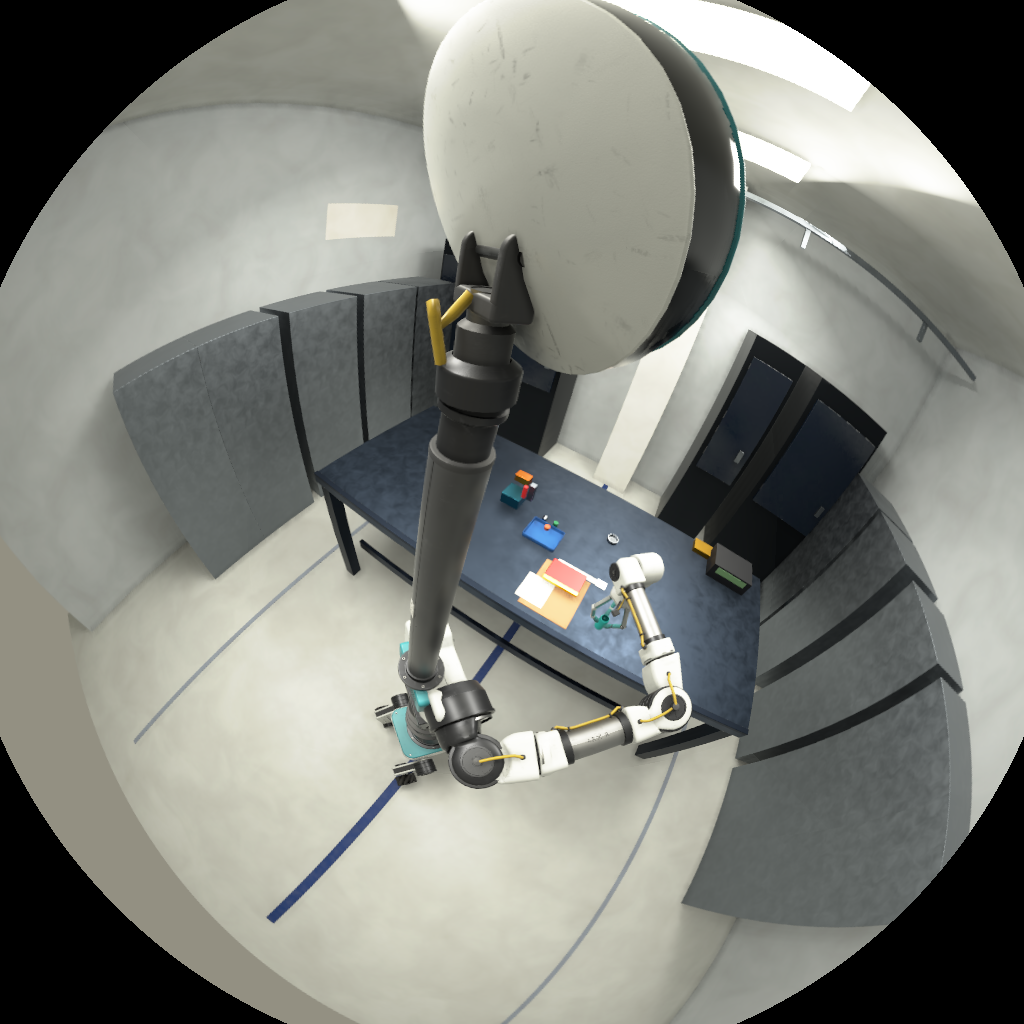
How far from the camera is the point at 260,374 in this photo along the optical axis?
4.672 ft

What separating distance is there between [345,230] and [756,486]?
3.702 metres

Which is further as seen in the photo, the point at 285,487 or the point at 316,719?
the point at 285,487

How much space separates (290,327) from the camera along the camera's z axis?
56.38 inches

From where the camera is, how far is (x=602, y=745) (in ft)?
1.678

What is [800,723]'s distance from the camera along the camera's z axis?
1.112m

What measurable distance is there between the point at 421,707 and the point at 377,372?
239.0 centimetres

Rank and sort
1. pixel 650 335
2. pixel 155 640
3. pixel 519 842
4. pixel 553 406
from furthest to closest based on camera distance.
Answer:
pixel 553 406 → pixel 155 640 → pixel 519 842 → pixel 650 335

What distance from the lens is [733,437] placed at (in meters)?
2.015

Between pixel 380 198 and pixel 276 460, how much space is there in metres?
2.211

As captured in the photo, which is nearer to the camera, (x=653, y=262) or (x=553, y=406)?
(x=653, y=262)

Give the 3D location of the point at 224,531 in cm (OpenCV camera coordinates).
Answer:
(-187.0, 12.7, 163.1)

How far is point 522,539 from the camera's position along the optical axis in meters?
1.385

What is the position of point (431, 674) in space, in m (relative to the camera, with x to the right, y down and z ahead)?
(-0.145, 0.293, 0.548)

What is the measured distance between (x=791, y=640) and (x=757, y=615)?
0.882m

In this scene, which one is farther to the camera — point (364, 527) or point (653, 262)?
point (364, 527)

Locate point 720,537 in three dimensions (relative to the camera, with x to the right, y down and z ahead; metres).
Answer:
(1.795, 0.220, 2.517)

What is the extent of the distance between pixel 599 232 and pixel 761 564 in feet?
10.590

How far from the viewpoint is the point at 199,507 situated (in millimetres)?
1392

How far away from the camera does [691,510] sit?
254.9 centimetres

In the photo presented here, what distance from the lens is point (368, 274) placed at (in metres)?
2.146

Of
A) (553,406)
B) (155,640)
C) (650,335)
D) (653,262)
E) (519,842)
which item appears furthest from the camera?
(553,406)

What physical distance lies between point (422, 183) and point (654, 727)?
3.702 meters
